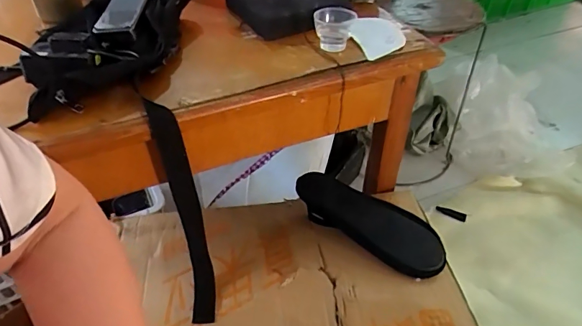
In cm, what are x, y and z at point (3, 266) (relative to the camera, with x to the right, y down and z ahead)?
(-21.0, 7.5, 30.2)

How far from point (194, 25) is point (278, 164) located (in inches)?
18.93

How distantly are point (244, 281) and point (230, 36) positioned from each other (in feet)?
1.166

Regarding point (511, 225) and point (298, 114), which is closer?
point (298, 114)

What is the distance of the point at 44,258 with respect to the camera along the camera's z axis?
0.975 ft

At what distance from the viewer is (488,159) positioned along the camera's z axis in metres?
1.230

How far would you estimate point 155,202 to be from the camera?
781mm

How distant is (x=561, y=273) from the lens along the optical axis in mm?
974

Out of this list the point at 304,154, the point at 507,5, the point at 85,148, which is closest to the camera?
the point at 85,148

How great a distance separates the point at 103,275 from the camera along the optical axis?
29.7cm

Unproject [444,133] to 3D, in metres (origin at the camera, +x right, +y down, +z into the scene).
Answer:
(0.448, -0.087, 1.254)

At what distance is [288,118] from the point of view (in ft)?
1.825

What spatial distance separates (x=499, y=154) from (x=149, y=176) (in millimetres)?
1032

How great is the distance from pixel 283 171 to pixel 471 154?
57.4 centimetres

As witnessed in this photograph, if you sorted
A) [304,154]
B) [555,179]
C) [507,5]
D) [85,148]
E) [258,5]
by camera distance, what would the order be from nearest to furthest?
1. [85,148]
2. [258,5]
3. [304,154]
4. [555,179]
5. [507,5]

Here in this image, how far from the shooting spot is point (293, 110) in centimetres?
54.9

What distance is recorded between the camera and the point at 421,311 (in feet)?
1.955

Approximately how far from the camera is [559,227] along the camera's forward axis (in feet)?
3.479

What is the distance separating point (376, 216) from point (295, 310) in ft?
0.648

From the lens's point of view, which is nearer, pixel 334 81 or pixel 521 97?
pixel 334 81

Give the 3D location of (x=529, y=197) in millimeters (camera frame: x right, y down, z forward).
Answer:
(627, 90, 1132)

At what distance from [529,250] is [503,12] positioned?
1304 mm

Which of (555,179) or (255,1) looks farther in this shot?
(555,179)
